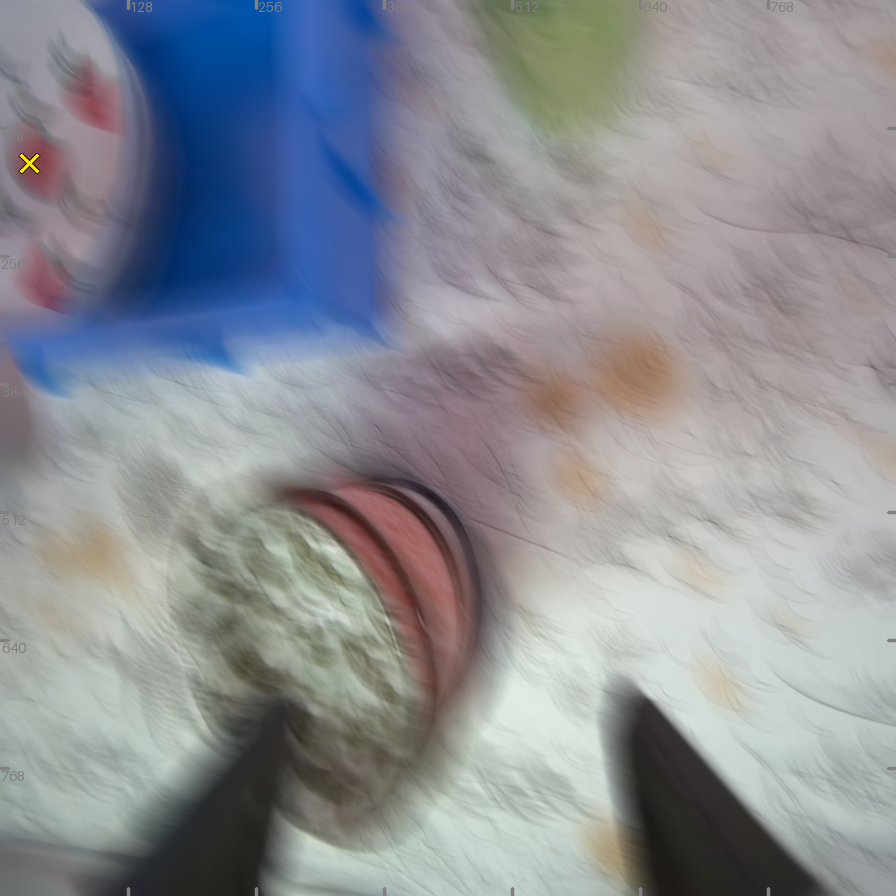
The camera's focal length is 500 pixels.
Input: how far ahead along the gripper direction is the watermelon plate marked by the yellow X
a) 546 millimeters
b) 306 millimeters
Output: b
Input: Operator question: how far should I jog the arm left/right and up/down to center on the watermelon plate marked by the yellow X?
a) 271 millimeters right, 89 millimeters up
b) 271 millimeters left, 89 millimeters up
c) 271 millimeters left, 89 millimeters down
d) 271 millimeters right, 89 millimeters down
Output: b
